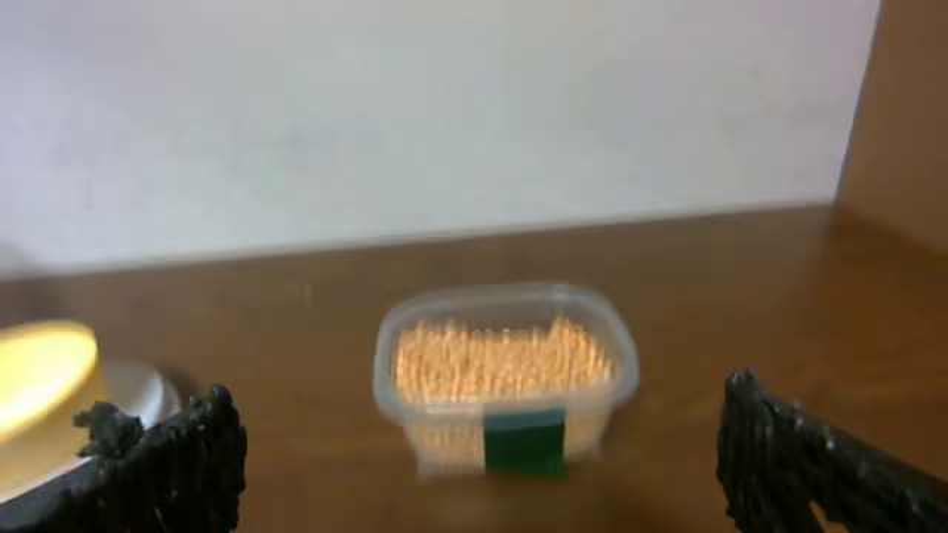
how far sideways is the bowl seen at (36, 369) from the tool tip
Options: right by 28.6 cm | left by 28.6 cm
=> left by 28.6 cm
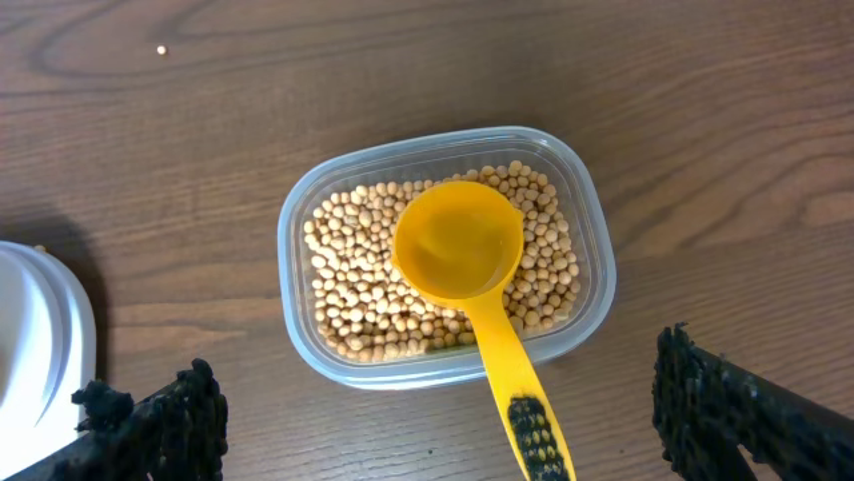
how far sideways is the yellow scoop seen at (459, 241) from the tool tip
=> Right by 1.9 cm
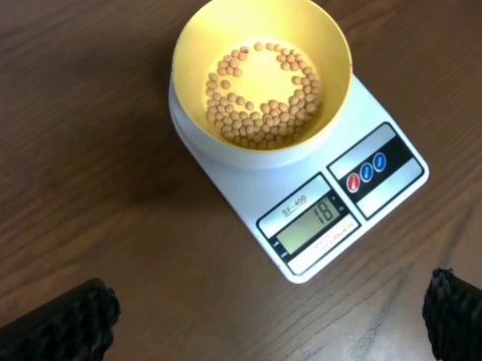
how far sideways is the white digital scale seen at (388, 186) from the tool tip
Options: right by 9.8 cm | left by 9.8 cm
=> right by 9.8 cm
